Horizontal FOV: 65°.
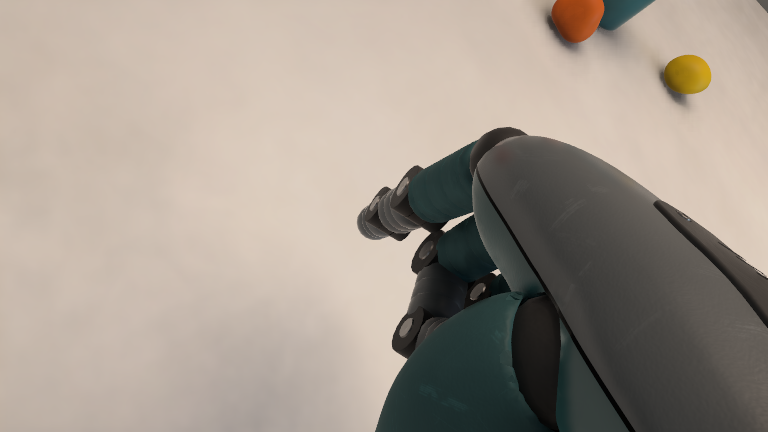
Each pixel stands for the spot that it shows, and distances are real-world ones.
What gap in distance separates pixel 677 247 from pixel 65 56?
241 millimetres

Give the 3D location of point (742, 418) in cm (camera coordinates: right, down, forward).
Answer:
(4.1, 2.3, 6.9)

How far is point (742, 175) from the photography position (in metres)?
0.65

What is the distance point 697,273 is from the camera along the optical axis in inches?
3.46

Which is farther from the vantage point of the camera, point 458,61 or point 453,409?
point 458,61

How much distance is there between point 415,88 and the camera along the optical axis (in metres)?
0.37

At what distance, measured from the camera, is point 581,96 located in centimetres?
50.3

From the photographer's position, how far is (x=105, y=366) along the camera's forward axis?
20.6 cm

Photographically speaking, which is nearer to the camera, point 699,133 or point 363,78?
point 363,78

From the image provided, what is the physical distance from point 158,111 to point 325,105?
91 mm

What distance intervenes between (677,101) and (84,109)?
1.910ft

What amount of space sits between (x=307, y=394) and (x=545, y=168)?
164 millimetres

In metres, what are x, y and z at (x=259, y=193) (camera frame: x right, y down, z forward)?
(-0.056, -0.010, 0.272)

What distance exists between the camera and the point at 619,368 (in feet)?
0.26

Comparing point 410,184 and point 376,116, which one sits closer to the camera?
point 410,184

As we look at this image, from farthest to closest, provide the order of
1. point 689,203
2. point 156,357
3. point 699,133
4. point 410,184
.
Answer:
1. point 699,133
2. point 689,203
3. point 156,357
4. point 410,184

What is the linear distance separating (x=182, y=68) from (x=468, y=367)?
22.6 cm

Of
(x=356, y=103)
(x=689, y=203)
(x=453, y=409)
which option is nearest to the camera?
(x=453, y=409)

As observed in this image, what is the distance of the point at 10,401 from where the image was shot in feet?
0.61

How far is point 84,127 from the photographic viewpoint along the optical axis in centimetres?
23.7

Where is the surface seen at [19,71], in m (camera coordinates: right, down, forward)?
(-0.139, -0.055, 0.230)

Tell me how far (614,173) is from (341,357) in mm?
171

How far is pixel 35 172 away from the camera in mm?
219
